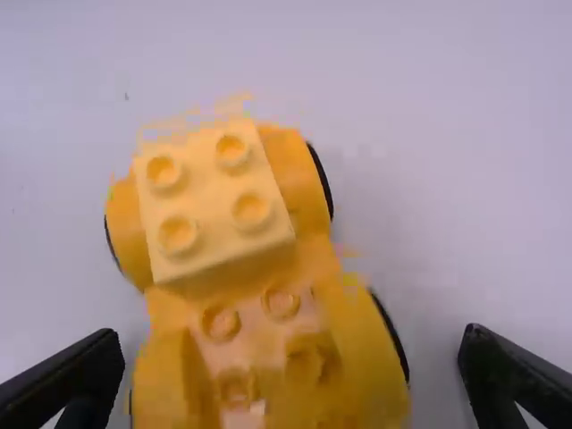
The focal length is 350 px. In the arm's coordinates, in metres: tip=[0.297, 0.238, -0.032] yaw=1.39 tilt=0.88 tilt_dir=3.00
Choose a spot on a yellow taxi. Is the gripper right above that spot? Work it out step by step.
Yellow taxi: at (357, 366)
Where the gripper would land: (289, 347)
Offset right in the image ≈ 0.015 m
Offset up in the image ≈ -0.006 m
Image right, in the arm's axes = (cos(yaw), sin(yaw)) = (cos(1.39), sin(1.39)) = (0.180, 0.984)
Image up, in the arm's axes = (-sin(yaw), cos(yaw)) = (-0.984, 0.180)
Move = offset right × image right + offset up × image up = 0.015 × (0.180, 0.984) + (-0.006) × (-0.984, 0.180) = (0.009, 0.014) m
Target = tip + move = (0.297, 0.238) + (0.009, 0.014) = (0.306, 0.252) m
Distance to move = √(0.009² + 0.014²) = 0.017 m
Lined up (within 0.02 m)? 0.017 < 0.02, so yes
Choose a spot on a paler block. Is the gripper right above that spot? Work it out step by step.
Paler block: at (214, 201)
Where the gripper would land: (289, 347)
Offset right in the image ≈ -0.016 m
Offset up in the image ≈ 0.030 m
Image right, in the arm's axes = (cos(yaw), sin(yaw)) = (cos(1.39), sin(1.39)) = (0.180, 0.984)
Image up, in the arm's axes = (-sin(yaw), cos(yaw)) = (-0.984, 0.180)
Move = offset right × image right + offset up × image up = -0.016 × (0.180, 0.984) + 0.030 × (-0.984, 0.180) = (-0.032, -0.010) m
Target = tip + move = (0.297, 0.238) + (-0.032, -0.010) = (0.265, 0.228) m
Distance to move = √((-0.032)² + (-0.010)²) = 0.034 m
Lined up (within 0.02 m)? 0.034 ≥ 0.02, so no
